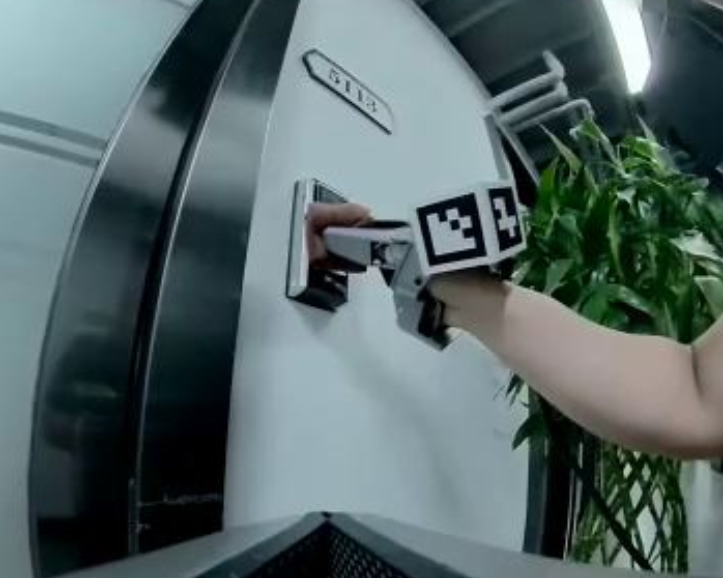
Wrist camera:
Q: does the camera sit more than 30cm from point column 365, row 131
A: Yes.
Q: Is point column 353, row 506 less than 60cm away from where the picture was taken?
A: Yes.
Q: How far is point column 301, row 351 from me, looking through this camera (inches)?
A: It's roughly 15.3in from the lens.
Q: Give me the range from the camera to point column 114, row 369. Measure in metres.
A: 0.242m or so.
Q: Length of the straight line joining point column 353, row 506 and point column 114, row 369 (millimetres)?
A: Approximately 348mm.
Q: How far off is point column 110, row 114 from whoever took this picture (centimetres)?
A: 34.0cm.
